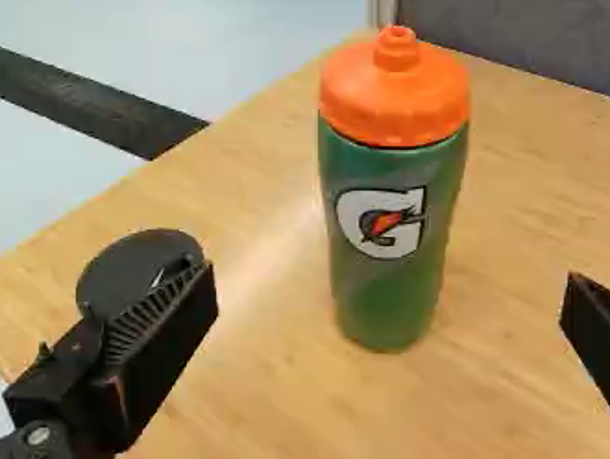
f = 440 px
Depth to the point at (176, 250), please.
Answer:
40.1 centimeters
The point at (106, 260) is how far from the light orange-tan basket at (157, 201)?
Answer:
I don't see the light orange-tan basket anywhere in the frame.
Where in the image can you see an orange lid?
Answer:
(396, 97)
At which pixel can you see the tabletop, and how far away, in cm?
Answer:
(335, 458), 28.3 centimeters
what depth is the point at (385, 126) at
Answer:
17.3 centimeters
